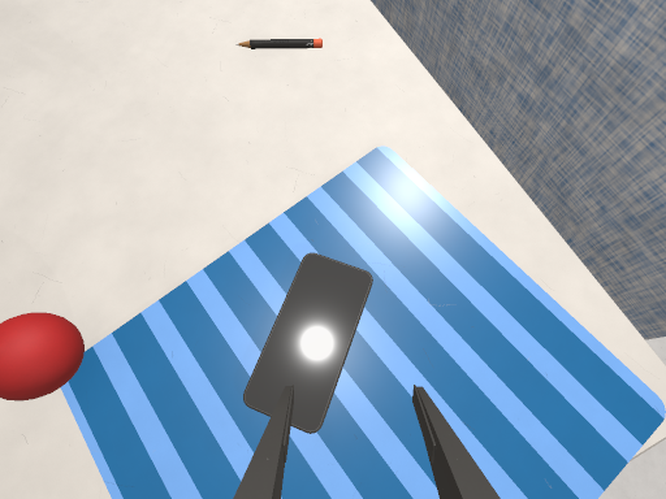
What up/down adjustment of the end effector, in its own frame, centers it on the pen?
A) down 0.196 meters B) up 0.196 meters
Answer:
B
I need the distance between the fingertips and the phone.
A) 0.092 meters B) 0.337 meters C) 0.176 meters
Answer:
C
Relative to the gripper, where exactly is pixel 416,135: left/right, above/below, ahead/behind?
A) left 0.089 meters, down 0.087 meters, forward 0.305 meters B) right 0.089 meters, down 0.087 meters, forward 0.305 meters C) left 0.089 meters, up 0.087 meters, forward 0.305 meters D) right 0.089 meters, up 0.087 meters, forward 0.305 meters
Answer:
D
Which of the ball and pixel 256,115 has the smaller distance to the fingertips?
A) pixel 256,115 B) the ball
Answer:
B
